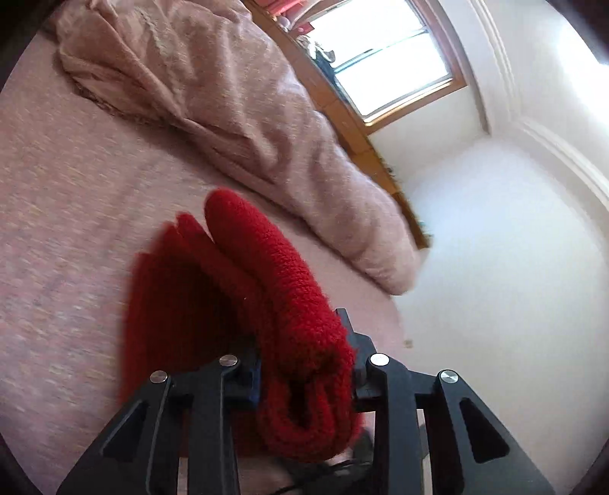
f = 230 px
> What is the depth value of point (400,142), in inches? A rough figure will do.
95 in
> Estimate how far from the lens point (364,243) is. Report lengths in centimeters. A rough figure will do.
63 cm
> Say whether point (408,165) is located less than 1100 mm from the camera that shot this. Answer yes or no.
No
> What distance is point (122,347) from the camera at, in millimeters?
144 mm
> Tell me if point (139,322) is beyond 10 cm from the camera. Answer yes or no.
Yes
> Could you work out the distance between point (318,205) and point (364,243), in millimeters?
216 mm
